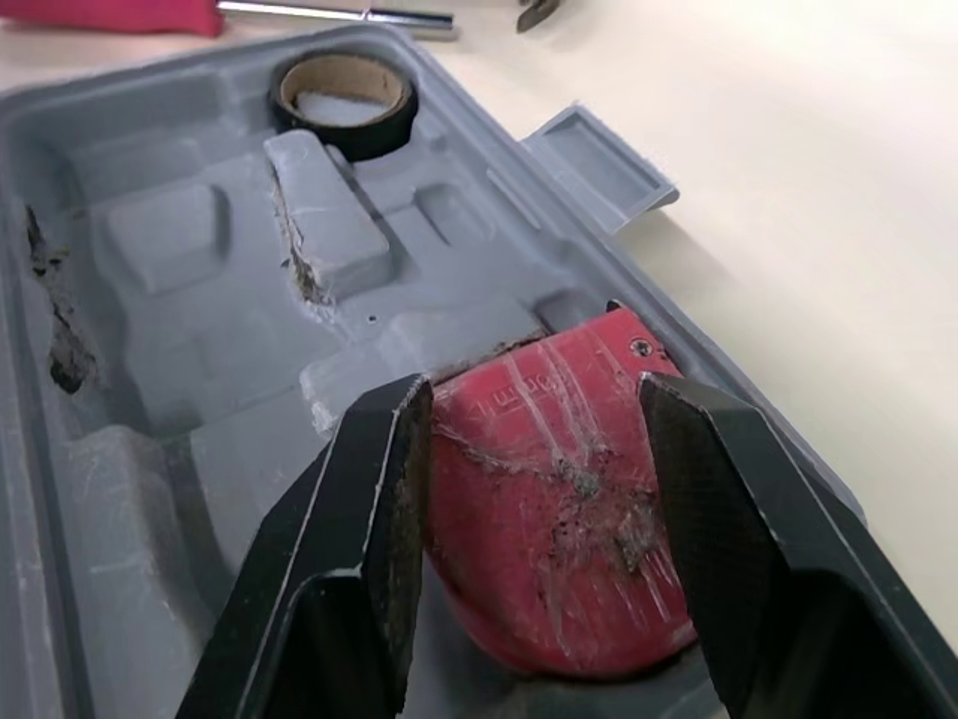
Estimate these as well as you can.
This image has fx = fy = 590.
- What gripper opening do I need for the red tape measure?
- 1.5 inches
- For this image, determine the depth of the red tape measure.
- 3.8 inches
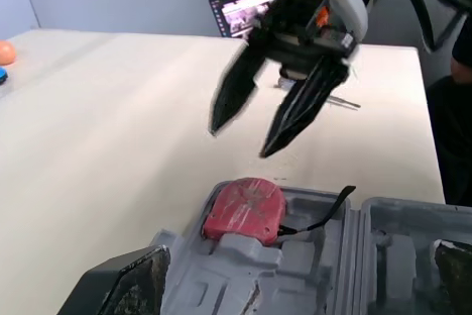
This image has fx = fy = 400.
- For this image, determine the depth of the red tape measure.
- 12.8 inches
